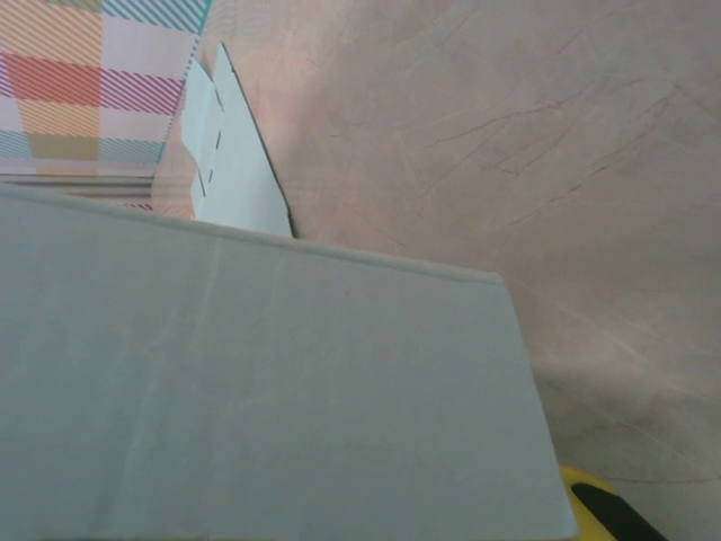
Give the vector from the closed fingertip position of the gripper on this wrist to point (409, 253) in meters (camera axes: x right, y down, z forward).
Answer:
(0.021, -0.043, 0.088)

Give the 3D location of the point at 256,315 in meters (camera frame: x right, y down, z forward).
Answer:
(-0.014, 0.006, 0.062)

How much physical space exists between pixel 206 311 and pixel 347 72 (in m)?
0.179

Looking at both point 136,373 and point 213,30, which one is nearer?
point 136,373

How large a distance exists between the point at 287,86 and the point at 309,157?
0.052m

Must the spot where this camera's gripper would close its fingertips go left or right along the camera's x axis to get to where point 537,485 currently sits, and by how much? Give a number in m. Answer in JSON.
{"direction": "right", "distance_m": 0.024}

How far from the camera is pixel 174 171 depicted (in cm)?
58.0

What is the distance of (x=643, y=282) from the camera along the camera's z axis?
106 millimetres

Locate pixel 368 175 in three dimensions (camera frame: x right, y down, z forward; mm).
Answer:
(6, -44, 201)

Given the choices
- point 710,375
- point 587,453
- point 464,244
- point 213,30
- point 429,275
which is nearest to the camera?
point 429,275

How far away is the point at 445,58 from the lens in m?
0.155

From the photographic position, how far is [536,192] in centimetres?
12.9

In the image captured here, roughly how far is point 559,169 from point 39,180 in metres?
0.841

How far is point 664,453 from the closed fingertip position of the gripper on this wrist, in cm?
7.5

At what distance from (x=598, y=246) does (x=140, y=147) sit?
0.721 meters

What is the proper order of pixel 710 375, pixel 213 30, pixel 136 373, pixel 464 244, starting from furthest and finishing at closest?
pixel 213 30 > pixel 464 244 > pixel 710 375 > pixel 136 373

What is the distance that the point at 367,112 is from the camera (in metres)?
0.197

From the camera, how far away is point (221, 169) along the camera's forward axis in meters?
0.390

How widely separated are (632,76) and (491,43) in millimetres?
48

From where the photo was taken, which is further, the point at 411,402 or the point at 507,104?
the point at 507,104

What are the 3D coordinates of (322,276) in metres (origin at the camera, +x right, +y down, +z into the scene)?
(-0.005, 0.001, 0.069)

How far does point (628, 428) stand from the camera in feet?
0.368

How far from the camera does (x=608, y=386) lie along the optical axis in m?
0.116

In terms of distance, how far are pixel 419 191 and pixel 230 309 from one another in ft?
0.409

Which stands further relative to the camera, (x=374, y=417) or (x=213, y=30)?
(x=213, y=30)

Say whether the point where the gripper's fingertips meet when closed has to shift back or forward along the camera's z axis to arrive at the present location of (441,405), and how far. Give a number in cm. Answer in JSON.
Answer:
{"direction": "back", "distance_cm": 2.9}

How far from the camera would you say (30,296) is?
5.5cm
